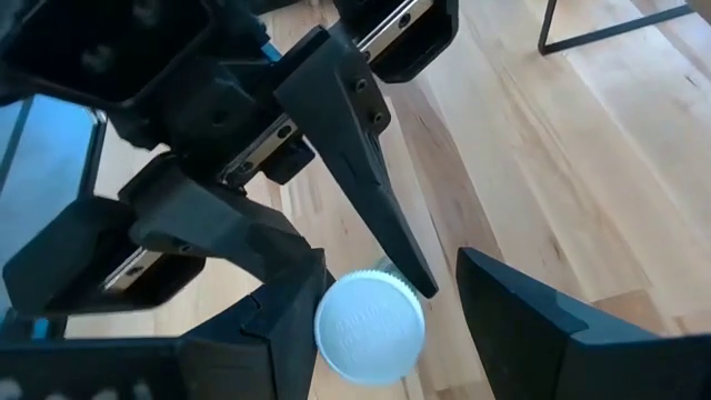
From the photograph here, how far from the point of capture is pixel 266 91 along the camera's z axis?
5.04 inches

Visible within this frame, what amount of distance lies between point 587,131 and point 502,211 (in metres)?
0.11

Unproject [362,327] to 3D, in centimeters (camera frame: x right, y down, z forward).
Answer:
(0.0, 2.9, 8.1)

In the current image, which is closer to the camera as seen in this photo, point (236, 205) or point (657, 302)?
point (236, 205)

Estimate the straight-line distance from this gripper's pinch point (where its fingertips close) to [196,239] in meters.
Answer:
0.07

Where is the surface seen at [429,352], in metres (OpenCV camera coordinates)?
(0.049, 0.111, 0.261)

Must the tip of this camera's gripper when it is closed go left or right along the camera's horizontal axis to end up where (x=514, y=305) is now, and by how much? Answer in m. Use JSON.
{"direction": "right", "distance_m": 0.021}

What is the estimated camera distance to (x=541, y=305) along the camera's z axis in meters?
0.07

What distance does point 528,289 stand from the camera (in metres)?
0.08

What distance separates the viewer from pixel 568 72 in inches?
13.63

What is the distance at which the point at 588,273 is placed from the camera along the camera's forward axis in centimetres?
26.2

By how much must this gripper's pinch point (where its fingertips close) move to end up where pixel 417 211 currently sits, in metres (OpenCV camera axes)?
(0.038, -0.008, 0.206)

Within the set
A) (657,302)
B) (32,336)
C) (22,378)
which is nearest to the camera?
(22,378)

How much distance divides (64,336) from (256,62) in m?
0.36

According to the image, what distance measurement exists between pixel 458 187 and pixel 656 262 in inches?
5.96

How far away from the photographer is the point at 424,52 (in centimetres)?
13.7

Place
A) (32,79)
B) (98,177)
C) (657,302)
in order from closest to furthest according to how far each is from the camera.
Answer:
(32,79) < (657,302) < (98,177)

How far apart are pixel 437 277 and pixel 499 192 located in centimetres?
9.1

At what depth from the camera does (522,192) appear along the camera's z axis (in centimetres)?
30.2

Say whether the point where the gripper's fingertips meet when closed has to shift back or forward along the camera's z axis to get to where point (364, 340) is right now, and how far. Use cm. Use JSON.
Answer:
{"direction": "back", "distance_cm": 2.8}

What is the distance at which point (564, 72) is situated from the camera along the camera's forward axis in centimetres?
34.7

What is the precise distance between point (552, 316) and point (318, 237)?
0.27m

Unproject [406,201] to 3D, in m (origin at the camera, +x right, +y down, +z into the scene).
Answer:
(0.039, 0.001, 0.322)

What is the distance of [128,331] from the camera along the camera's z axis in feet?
1.06

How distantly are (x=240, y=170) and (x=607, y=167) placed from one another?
0.29 m

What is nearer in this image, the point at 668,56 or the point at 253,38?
the point at 253,38

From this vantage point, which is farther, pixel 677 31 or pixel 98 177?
pixel 98 177
